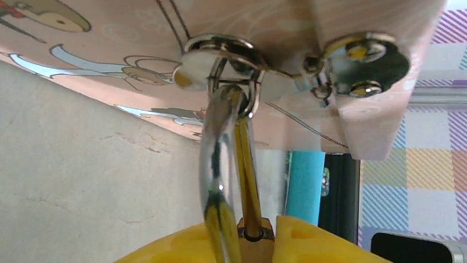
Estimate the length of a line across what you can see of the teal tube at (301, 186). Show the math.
Physical size ~ 3.2 cm
Edges: (289, 185), (320, 188)
Size in the image = sqrt((320 - 289)**2 + (188 - 185)**2) = 31 px
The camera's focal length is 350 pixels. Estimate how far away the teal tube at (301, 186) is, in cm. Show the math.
Distance from the camera = focal length * physical size / size in the image = 350 * 3.2 / 31 = 36.1 cm
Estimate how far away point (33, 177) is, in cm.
8.6
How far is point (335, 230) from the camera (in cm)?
41.5
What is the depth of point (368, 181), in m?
0.744
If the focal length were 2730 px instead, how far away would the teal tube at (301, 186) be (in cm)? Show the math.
Distance from the camera = focal length * physical size / size in the image = 2730 * 3.2 / 31 = 281.8 cm
